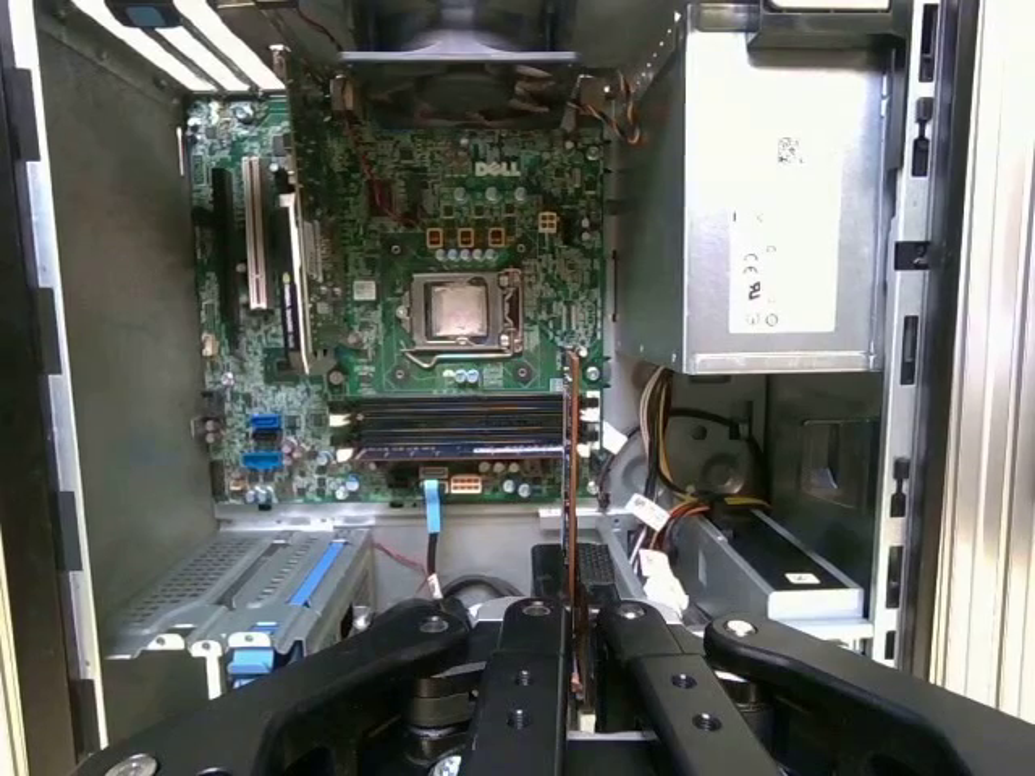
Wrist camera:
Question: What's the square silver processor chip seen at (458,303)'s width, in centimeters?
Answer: 3.4

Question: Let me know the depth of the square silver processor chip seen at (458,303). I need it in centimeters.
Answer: 38.4

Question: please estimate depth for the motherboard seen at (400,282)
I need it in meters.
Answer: 0.387

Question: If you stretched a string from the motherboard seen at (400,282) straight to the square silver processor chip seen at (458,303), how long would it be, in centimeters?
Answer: 3.8

